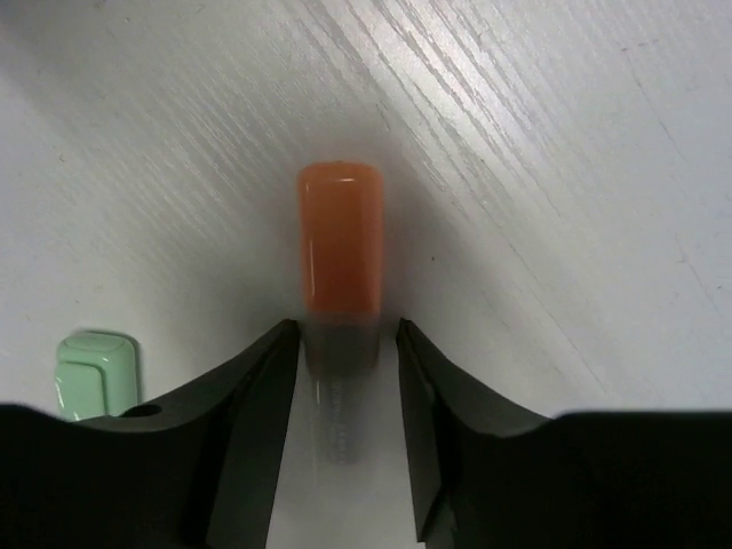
1. So how far away from us is the surface at (427,477) in this picture? Answer in cm.
7.8 centimetres.
2. How much farther than the surface at (68,162) is the surface at (375,428) from the camera? Answer in cm.
2.9 centimetres.
3. How far from the camera would you say the surface at (573,41) is? Answer in cm.
11.9 centimetres.
4. How far is the surface at (563,167) from me, looking through this camera? Answer in cm.
13.0 centimetres.
5. In this picture, how far from the camera is the surface at (141,153)? Answer in cm.
13.0 centimetres.
